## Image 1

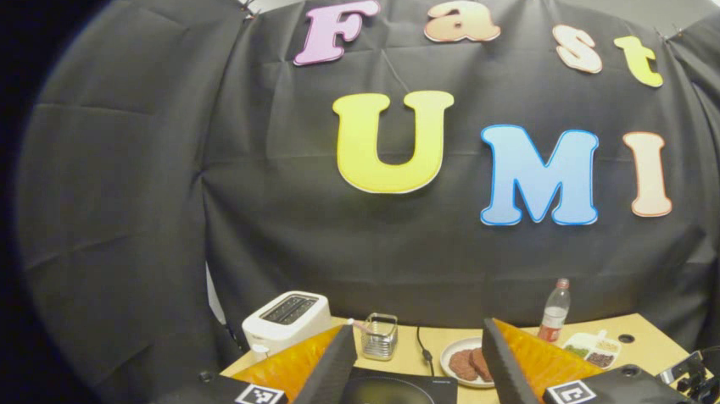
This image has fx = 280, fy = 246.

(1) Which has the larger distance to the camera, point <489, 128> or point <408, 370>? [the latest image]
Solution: Point <489, 128> is deeper.
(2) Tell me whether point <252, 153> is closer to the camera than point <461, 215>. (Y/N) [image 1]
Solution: N
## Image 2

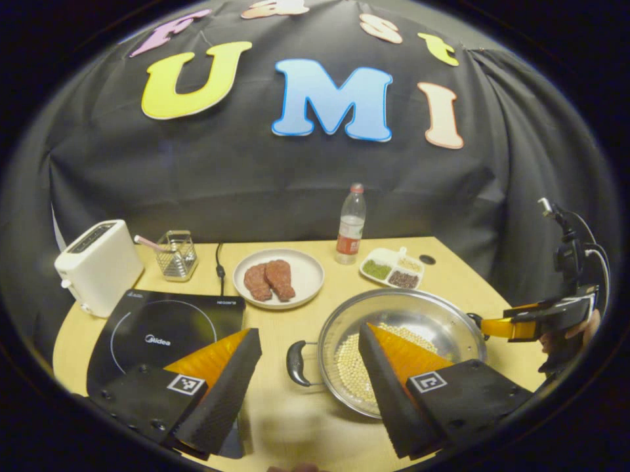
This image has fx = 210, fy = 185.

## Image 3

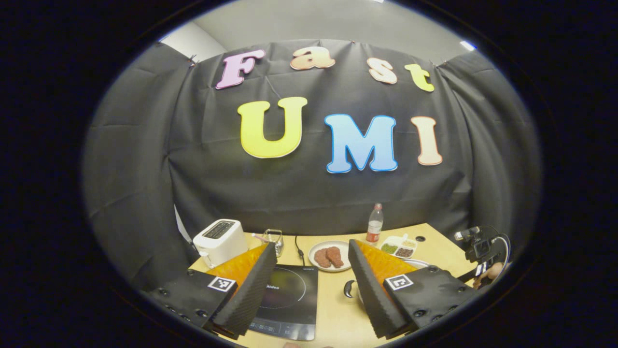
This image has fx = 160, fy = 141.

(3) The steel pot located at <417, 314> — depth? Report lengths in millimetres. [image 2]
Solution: Close to 340 millimetres.
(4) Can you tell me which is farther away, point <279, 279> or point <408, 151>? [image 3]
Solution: I'd go with point <408, 151>.
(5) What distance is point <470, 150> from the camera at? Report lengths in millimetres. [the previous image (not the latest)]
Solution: The depth is 502 millimetres.
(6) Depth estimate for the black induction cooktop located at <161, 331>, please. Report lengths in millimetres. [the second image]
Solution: Approximately 241 millimetres.
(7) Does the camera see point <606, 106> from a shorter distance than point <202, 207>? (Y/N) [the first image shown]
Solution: Y
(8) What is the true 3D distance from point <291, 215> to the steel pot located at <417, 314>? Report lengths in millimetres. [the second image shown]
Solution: Around 445 millimetres.
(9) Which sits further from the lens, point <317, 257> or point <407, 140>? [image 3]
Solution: Point <407, 140> is the more distant one.
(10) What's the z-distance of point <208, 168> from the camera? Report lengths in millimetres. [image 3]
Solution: Close to 691 millimetres.
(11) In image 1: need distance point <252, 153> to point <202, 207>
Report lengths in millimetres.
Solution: It's about 331 millimetres.
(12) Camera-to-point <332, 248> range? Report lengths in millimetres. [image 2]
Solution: Depth: 629 millimetres.
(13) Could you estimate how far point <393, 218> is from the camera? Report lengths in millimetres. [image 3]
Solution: Roughly 702 millimetres from the viewpoint.
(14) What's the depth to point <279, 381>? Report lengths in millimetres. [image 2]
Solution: That's 241 millimetres.
